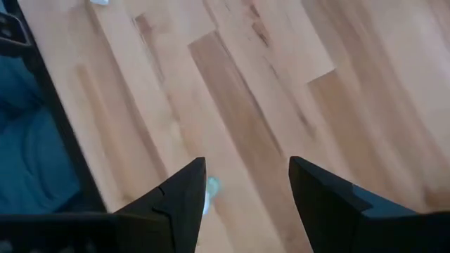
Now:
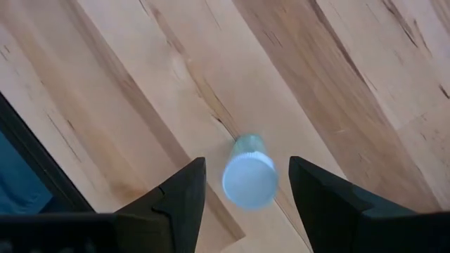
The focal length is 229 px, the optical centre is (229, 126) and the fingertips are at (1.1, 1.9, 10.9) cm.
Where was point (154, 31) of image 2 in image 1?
[165, 107]
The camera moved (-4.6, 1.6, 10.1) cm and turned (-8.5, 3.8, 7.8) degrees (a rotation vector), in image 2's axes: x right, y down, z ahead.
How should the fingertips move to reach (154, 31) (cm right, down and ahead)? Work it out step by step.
Same point in image 1: (165, 107)
Lens distortion: small
With the camera's turn undone = (165, 107) rotated by (8.5, -3.8, -7.8) degrees = (142, 82)
Disparity in y = 82 - 31 = 51 px
Pixels from centre = 82 - 126 = -44 px
Depth = (focal length · move down - pixels from centre · move ahead) / disparity = (229 · 1.6 - (-44) · 10.1) / 51 = (366.4 - (-444.4)) / 51 = 810.8 / 51 = 15.9 cm
Right of the camera = (x - centre x) · depth / focal length = (154 - 229) · 15.9 / 229 = -5.2 cm
Down from the camera = (y - centre y) · depth / focal length = (31 - 126) · 15.9 / 229 = -6.6 cm
Offset = (right, down, depth) - fingertips = (-5.2, -6.6, 15.9) - (1.1, 1.9, 10.9) = (-6.3, -8.5, 5.0) cm
Between the fingers? no
